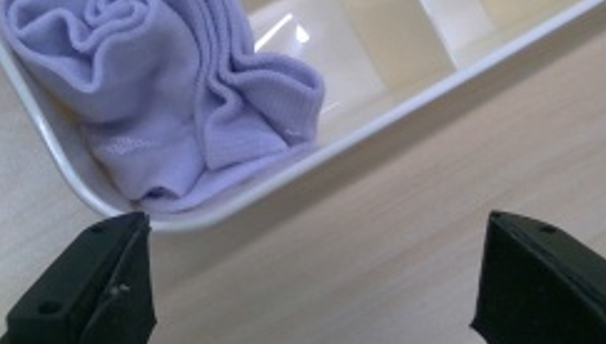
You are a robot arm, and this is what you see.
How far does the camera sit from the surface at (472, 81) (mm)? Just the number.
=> 233
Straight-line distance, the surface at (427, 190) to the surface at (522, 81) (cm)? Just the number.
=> 6.4
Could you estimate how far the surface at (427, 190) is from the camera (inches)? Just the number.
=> 8.8
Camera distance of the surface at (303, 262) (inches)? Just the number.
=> 8.2
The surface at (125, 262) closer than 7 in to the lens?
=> yes
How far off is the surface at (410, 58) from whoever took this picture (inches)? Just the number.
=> 7.6
